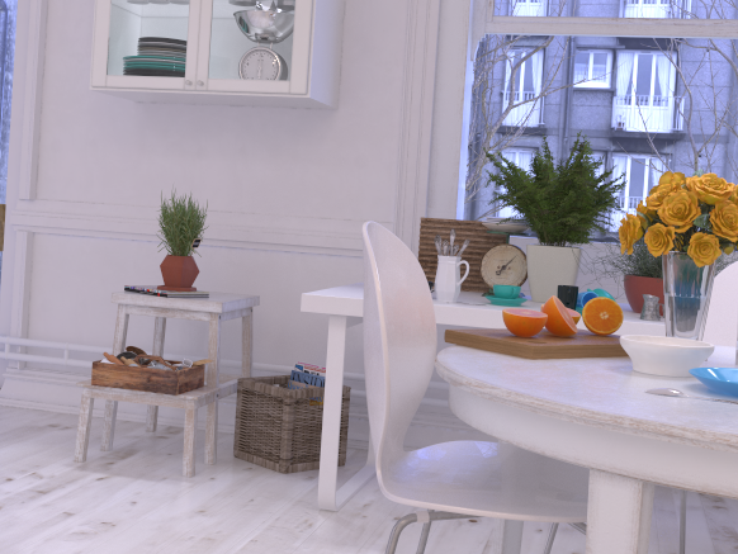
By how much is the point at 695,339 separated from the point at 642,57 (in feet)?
17.7

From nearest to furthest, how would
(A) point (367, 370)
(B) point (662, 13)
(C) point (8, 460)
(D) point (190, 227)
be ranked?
(A) point (367, 370) < (C) point (8, 460) < (D) point (190, 227) < (B) point (662, 13)

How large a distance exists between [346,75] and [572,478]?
2.52 meters

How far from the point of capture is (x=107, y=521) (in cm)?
297

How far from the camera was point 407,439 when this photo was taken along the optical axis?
412cm

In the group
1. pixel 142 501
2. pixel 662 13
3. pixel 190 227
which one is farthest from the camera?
pixel 662 13

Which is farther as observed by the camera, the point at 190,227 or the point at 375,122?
the point at 375,122

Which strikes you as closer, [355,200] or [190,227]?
[190,227]

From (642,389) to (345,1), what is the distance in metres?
2.80

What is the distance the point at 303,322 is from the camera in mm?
4219

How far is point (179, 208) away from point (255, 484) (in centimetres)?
95

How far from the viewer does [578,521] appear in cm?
162

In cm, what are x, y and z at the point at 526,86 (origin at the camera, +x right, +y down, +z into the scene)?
(102, -123, 730)

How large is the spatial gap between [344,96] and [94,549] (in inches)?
79.8

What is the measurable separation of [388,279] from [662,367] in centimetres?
47

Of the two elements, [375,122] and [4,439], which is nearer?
[4,439]

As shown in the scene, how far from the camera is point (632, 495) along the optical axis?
1.42 metres

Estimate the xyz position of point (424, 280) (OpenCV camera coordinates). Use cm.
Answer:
(10, 1, 205)

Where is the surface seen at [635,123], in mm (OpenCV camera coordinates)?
(1683, -972, 7167)

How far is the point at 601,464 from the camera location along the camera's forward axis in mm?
1443

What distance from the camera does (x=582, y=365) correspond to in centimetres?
187

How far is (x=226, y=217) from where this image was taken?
4.26 m

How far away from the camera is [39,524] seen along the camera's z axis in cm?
290
